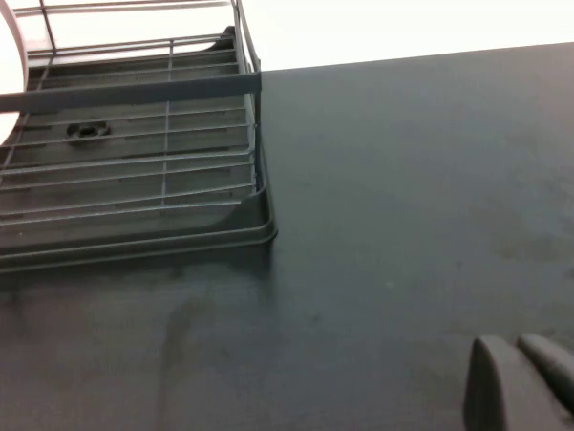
[request] How much distance separates the camera from the surface at (74,64)? Answer in a sentence.
[reply] The camera is 58.9 centimeters from the surface at (74,64).
[request] How far into the scene is the surface at (489,289), counting from the camera? Answer in a sentence.
[reply] The camera is 36.3 centimeters from the surface at (489,289).
[request] Depth to the surface at (181,42), please. Tell me briefly.
[reply] Approximately 61.9 centimeters.
